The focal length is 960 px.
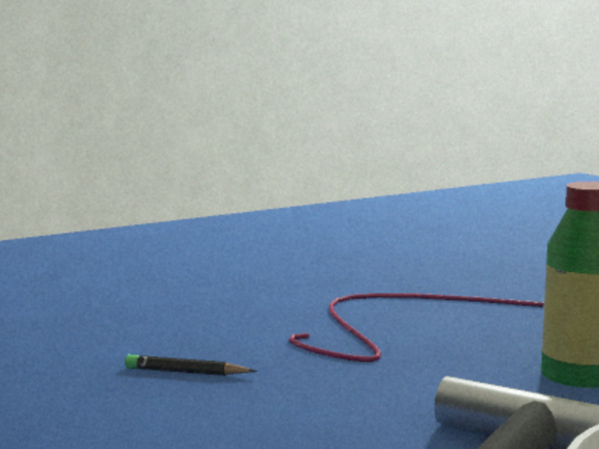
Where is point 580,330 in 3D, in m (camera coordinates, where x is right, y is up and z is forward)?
(0.169, -0.064, 0.589)

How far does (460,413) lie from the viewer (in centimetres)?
52.4

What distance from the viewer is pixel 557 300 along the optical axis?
595 millimetres

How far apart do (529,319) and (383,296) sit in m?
0.120

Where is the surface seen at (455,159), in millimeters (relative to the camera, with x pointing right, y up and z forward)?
(450, 188, 2835)

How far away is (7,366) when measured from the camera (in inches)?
25.21

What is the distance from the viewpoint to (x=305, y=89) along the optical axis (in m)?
2.959

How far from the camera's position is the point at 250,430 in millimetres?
536

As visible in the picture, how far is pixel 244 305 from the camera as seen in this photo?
0.778 meters

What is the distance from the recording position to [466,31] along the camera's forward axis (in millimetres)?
2754

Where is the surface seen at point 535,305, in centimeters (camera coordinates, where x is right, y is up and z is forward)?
(18.4, -6.3, 76.1)

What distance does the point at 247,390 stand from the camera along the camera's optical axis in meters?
0.594

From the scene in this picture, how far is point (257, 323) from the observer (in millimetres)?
730
